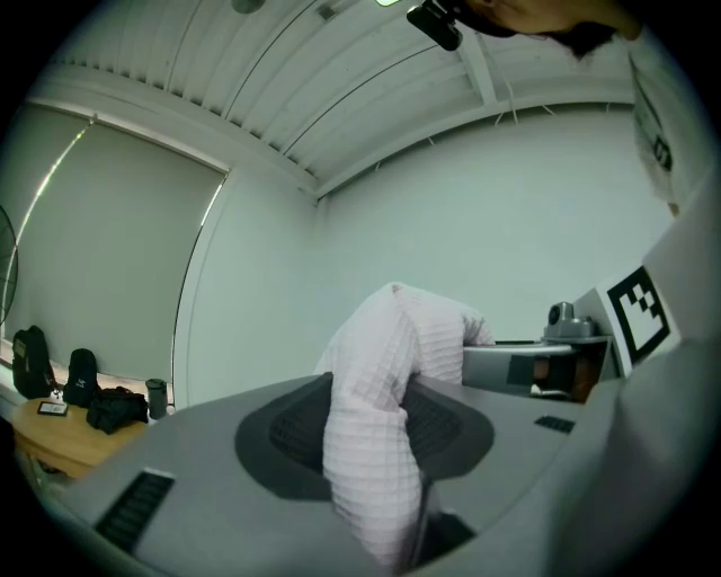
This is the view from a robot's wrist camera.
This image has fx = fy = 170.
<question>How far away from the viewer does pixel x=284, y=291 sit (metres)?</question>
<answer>Approximately 1.497 metres.</answer>
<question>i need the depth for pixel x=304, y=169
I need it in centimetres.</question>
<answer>172.0 centimetres or so.</answer>
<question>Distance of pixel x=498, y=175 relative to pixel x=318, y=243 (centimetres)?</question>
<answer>The distance is about 169.6 centimetres.</answer>
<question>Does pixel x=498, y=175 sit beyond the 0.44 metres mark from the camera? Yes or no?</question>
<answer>Yes.</answer>
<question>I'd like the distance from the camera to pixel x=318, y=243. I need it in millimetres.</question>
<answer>1778 millimetres or so.</answer>
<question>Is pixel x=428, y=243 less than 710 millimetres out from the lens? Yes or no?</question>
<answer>No.</answer>
